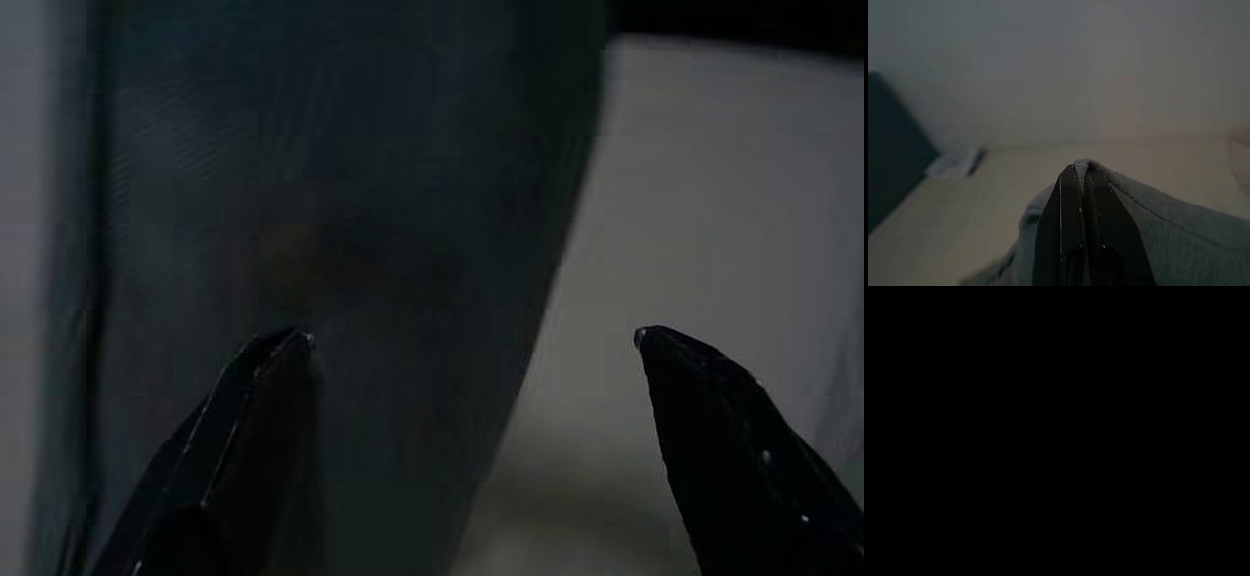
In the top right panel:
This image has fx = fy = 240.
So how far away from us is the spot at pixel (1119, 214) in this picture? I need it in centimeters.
Roughly 8 cm from the viewpoint.
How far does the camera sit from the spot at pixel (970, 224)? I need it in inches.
33 in.
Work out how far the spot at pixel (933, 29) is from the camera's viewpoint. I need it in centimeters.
88 cm or so.
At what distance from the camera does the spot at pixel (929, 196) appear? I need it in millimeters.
The depth is 1021 mm.
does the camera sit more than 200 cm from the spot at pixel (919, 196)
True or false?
false
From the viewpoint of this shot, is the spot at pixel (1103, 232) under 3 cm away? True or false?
false
